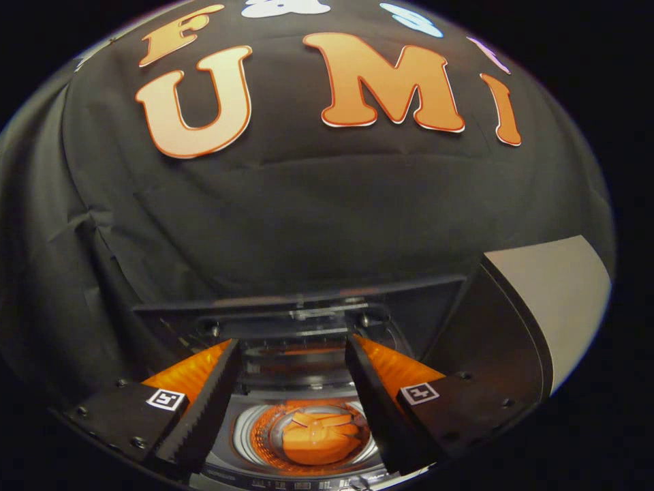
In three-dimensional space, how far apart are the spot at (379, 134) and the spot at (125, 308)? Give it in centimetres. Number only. 96.1
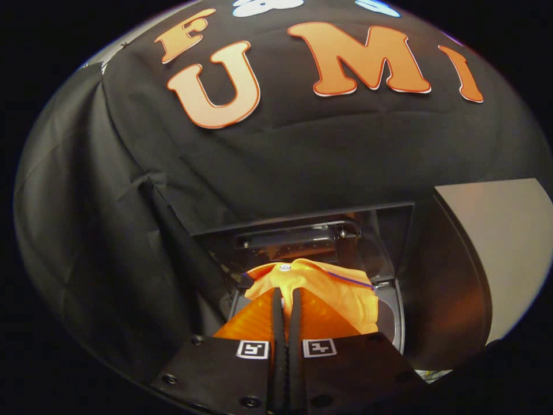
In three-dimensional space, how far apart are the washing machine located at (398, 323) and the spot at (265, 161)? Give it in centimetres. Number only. 65.5
